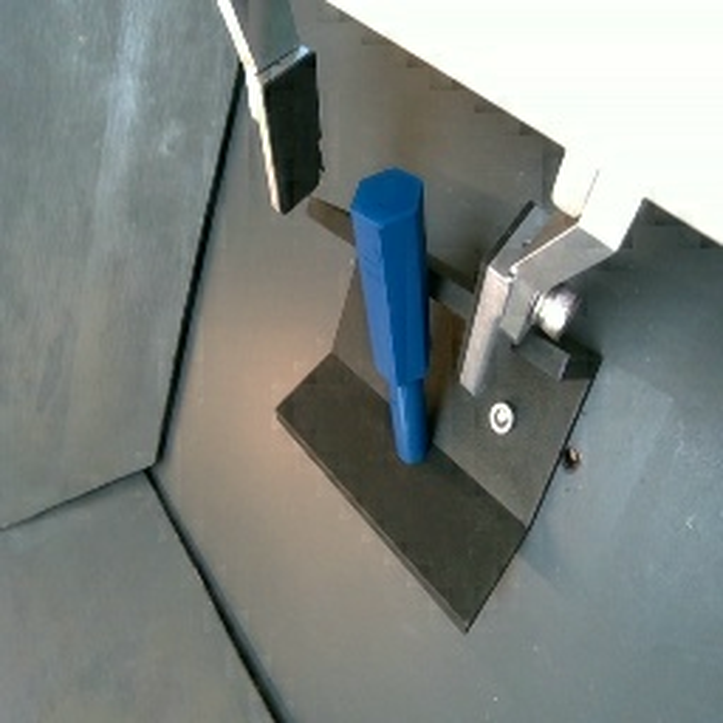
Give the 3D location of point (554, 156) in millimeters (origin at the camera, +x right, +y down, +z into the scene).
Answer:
(81, -62, 176)

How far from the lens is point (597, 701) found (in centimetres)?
16.5

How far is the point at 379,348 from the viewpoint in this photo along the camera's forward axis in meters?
0.159

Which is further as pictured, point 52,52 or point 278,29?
point 52,52

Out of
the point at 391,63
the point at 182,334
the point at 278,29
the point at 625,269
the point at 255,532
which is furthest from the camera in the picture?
the point at 182,334

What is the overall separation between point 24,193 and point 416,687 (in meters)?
0.361

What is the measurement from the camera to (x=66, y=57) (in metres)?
0.298

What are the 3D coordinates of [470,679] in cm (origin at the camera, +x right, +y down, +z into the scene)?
(5.3, 10.8, 19.8)

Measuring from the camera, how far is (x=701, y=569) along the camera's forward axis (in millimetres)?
146

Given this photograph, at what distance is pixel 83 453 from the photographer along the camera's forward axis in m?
0.367

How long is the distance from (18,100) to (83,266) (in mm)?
92

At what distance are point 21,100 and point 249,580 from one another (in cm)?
29.7

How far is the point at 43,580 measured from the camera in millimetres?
350

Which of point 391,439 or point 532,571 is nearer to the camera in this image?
point 532,571

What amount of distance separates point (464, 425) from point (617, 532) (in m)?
0.064

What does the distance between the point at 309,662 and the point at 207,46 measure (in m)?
0.307

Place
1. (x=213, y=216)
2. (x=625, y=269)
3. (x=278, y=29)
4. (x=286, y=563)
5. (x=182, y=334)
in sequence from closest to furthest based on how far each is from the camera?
1. (x=278, y=29)
2. (x=625, y=269)
3. (x=286, y=563)
4. (x=213, y=216)
5. (x=182, y=334)

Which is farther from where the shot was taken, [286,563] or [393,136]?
[286,563]

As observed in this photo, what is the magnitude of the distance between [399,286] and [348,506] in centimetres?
13.3

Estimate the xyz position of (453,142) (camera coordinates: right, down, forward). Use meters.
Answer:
(0.046, -0.076, 0.205)

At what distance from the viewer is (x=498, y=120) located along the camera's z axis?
0.191 m

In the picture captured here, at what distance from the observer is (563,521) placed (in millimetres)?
173

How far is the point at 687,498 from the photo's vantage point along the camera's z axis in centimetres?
14.8
